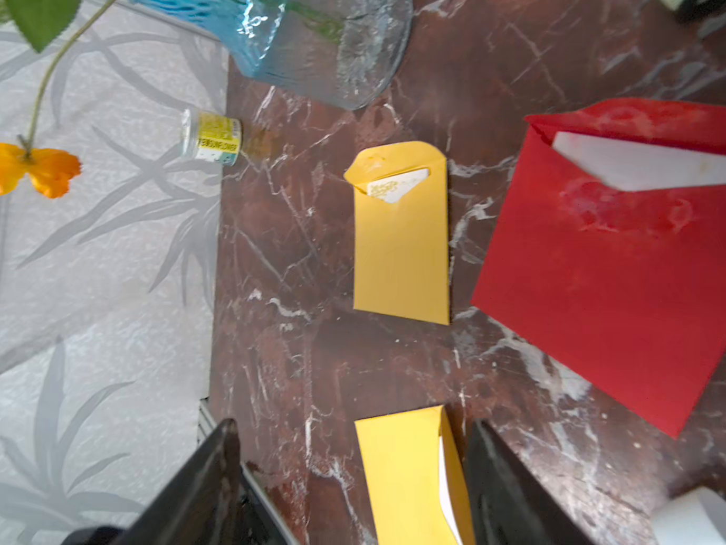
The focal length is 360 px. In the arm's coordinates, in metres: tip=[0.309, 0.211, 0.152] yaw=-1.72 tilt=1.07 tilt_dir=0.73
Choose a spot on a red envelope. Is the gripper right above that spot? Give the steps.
Red envelope: pixel (623, 263)
Going straight down, the gripper lands at: (589, 364)
Offset right in the image ≈ 0.018 m
Offset up in the image ≈ 0.046 m
Image right, in the arm's axes = (cos(yaw), sin(yaw)) = (cos(-1.72), sin(-1.72)) = (-0.149, -0.989)
Image up, in the arm's axes = (-sin(yaw), cos(yaw)) = (0.989, -0.149)
Move = offset right * image right + offset up * image up = 0.018 * (-0.149, -0.989) + 0.046 * (0.989, -0.149) = (0.043, -0.025) m
Target = tip + move = (0.309, 0.211) + (0.043, -0.025) = (0.352, 0.186) m
Distance to move = sqrt(0.043^2 + (-0.025)^2) = 0.050 m
Lined up (within 0.02 m)? 0.050 >= 0.02, so no
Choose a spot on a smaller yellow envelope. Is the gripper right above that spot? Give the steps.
Smaller yellow envelope: pixel (402, 240)
Going straight down, the gripper lands at: (589, 364)
Offset right in the image ≈ -0.129 m
Offset up in the image ≈ 0.068 m
Image right, in the arm's axes = (cos(yaw), sin(yaw)) = (cos(-1.72), sin(-1.72)) = (-0.149, -0.989)
Image up, in the arm's axes = (-sin(yaw), cos(yaw)) = (0.989, -0.149)
Move = offset right * image right + offset up * image up = -0.129 * (-0.149, -0.989) + 0.068 * (0.989, -0.149) = (0.086, 0.117) m
Target = tip + move = (0.309, 0.211) + (0.086, 0.117) = (0.395, 0.328) m
Distance to move = sqrt(0.086^2 + 0.117^2) = 0.145 m
Lined up (within 0.02 m)? 0.145 >= 0.02, so no
